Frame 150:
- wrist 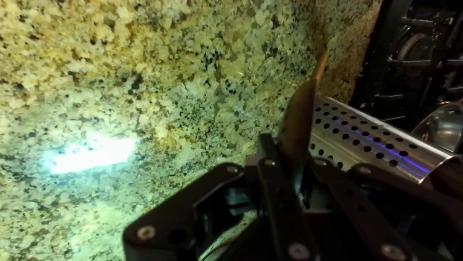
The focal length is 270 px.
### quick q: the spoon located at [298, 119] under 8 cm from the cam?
Nope.

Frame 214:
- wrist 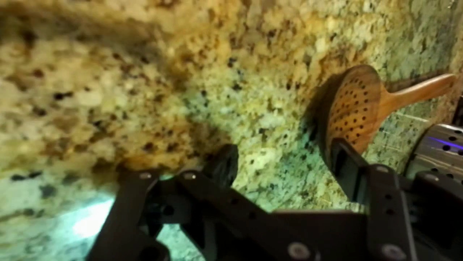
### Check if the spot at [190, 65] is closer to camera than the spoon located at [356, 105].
Yep.

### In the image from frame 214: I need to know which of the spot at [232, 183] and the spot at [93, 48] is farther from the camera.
spot at [232, 183]

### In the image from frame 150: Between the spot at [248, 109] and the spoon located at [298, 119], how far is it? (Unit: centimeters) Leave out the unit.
21.1

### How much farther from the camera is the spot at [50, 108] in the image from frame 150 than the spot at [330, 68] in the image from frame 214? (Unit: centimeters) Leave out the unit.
4.7

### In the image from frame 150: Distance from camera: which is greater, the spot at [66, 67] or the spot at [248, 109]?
spot at [248, 109]

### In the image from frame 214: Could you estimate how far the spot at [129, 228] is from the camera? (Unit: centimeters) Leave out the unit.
7.5

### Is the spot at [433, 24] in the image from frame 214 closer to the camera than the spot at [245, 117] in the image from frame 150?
Yep.

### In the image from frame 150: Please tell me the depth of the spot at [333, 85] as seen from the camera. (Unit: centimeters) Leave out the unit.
40.6

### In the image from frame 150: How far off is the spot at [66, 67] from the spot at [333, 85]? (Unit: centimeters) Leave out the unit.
34.6

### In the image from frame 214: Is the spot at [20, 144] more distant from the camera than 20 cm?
Nope.

